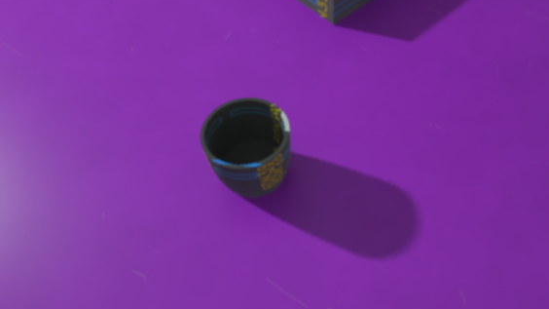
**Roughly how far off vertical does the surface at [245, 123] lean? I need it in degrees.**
6 deg

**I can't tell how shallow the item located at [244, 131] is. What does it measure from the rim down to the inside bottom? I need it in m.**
0.04 m

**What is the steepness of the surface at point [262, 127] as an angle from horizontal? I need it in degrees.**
82 deg

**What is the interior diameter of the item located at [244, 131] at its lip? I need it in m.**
0.05 m

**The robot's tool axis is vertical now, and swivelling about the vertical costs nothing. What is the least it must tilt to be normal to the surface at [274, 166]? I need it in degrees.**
89 deg

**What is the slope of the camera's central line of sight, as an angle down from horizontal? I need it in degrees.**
54 deg

